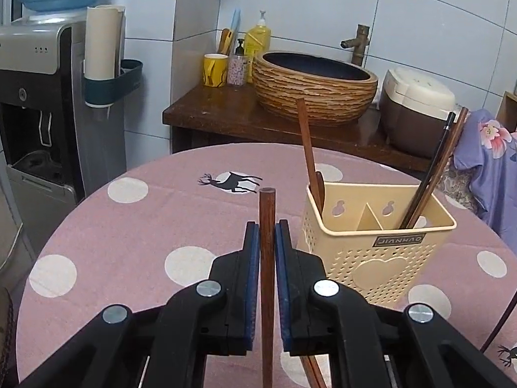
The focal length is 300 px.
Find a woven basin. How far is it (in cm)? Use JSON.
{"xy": [336, 91], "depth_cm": 74.9}
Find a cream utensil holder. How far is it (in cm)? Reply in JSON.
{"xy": [370, 256], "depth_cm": 24.4}
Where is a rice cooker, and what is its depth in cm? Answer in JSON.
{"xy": [416, 104], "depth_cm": 67.8}
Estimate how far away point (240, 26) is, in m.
1.11
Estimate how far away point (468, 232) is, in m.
0.48
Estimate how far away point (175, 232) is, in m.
0.41
